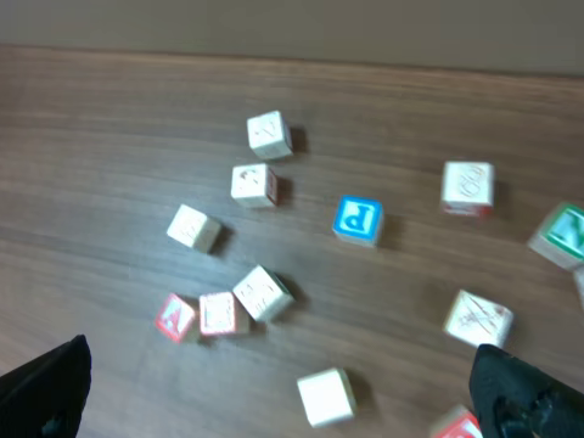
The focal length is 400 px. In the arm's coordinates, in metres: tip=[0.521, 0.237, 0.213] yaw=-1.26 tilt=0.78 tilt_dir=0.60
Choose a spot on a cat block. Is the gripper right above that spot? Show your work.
Cat block: pixel (477, 324)
Spot straight below the gripper: (360, 353)
Error right in the picture ≈ 0.078 m
Error up in the picture ≈ 0.019 m
Picture right, in the arm's axes = (cos(yaw), sin(yaw)) = (cos(-1.26), sin(-1.26)) = (0.306, -0.952)
Picture up, in the arm's axes = (-sin(yaw), cos(yaw)) = (0.952, 0.306)
Move = error right · picture right + error up · picture up = 0.078 · (0.306, -0.952) + 0.019 · (0.952, 0.306) = (0.042, -0.068) m
Target = tip + move = (0.521, 0.237) + (0.042, -0.068) = (0.563, 0.169) m
Distance to move = √(0.042² + (-0.068)²) = 0.080 m
Lined up (within 0.02 m)? 0.080 ≥ 0.02, so no
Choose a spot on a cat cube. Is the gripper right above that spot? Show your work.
Cat cube: pixel (572, 236)
Spot straight below the gripper: (360, 353)
Error right in the picture ≈ 0.141 m
Error up in the picture ≈ 0.073 m
Picture right, in the arm's axes = (cos(yaw), sin(yaw)) = (cos(-1.26), sin(-1.26)) = (0.306, -0.952)
Picture up, in the arm's axes = (-sin(yaw), cos(yaw)) = (0.952, 0.306)
Move = error right · picture right + error up · picture up = 0.141 · (0.306, -0.952) + 0.073 · (0.952, 0.306) = (0.113, -0.112) m
Target = tip + move = (0.521, 0.237) + (0.113, -0.112) = (0.634, 0.125) m
Distance to move = √(0.113² + (-0.112)²) = 0.159 m
Lined up (within 0.02 m)? 0.159 ≥ 0.02, so no
